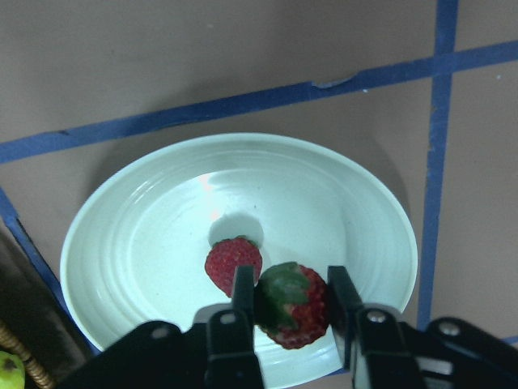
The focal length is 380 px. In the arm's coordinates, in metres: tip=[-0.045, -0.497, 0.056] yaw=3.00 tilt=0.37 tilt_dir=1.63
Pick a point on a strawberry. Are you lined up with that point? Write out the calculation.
Strawberry: at (290, 293)
Spot straight below the gripper: (292, 285)
Gap right in the picture ≈ -0.003 m
Gap up in the picture ≈ 0.010 m (measured parallel to the ground, though from here the point appears below the landing spot)
Picture right, in the arm's axes = (cos(yaw), sin(yaw)) = (cos(3.00), sin(3.00)) = (-0.990, 0.141)
Picture up, in the arm's axes = (-sin(yaw), cos(yaw)) = (-0.141, -0.990)
Move = gap right × picture right + gap up × picture up = -0.003 × (-0.990, 0.141) + 0.010 × (-0.141, -0.990) = (0.002, -0.010) m
Goal = tip + move = (-0.045, -0.497) + (0.002, -0.010) = (-0.043, -0.507) m
Distance to move = √(0.002² + (-0.010)²) = 0.010 m
Lined up (within 0.02 m)? 0.010 < 0.02, so yes
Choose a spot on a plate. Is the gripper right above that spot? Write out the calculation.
Plate: at (313, 210)
Spot straight below the gripper: (292, 285)
Gap right in the picture ≈ 0.019 m
Gap up in the picture ≈ -0.002 m
Picture right, in the arm's axes = (cos(yaw), sin(yaw)) = (cos(3.00), sin(3.00)) = (-0.990, 0.141)
Picture up, in the arm's axes = (-sin(yaw), cos(yaw)) = (-0.141, -0.990)
Move = gap right × picture right + gap up × picture up = 0.019 × (-0.990, 0.141) + (-0.002) × (-0.141, -0.990) = (-0.019, 0.005) m
Goal = tip + move = (-0.045, -0.497) + (-0.019, 0.005) = (-0.064, -0.492) m
Distance to move = √((-0.019)² + 0.005²) = 0.01965 m
Lined up (within 0.02 m)? 0.01965 < 0.02, so yes
